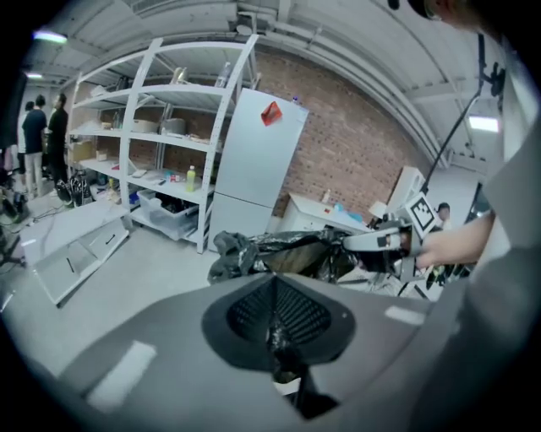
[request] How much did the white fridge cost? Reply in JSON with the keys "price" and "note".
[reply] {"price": null, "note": "The photo doesn't show what the fridge cost, so I can't tell."}
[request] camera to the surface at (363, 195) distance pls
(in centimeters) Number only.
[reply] 185.1
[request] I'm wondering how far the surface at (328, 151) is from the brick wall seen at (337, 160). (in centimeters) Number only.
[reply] 19.7
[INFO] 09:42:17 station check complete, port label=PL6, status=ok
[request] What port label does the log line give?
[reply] PL6
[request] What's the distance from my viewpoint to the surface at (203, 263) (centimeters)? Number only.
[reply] 111.5
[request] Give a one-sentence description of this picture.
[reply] A fisheye view of a workshop-like room shows white shelves, a white fridge and a brick wall, with black plastic by the gripper in front and a person's arm holding a similar device on the right.
